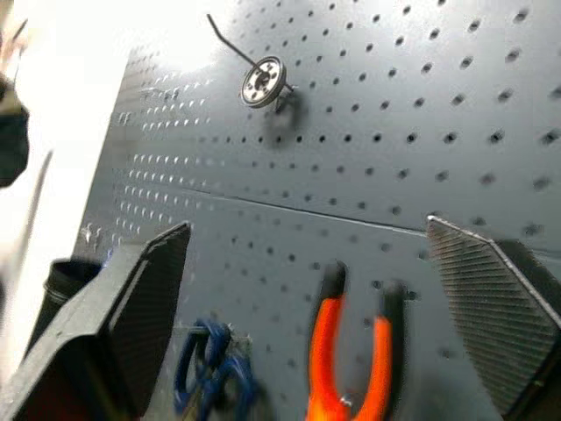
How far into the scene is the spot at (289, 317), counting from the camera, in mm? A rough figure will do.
approx. 262 mm
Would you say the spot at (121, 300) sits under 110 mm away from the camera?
yes
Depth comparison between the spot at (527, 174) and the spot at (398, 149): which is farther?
the spot at (398, 149)
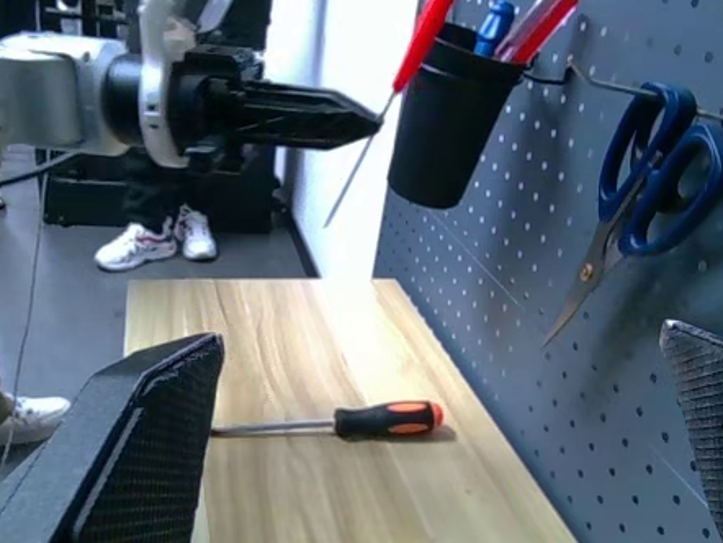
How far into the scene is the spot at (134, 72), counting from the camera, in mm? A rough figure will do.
approx. 345 mm
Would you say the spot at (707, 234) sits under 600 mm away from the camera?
yes
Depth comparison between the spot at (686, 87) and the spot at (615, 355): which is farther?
the spot at (615, 355)
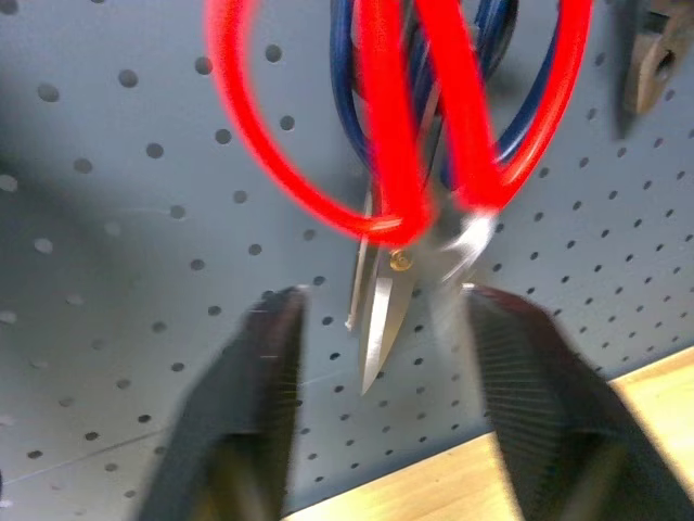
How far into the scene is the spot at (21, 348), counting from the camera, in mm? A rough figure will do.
approx. 166 mm
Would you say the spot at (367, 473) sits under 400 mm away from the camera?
yes
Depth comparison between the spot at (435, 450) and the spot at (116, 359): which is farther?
the spot at (435, 450)
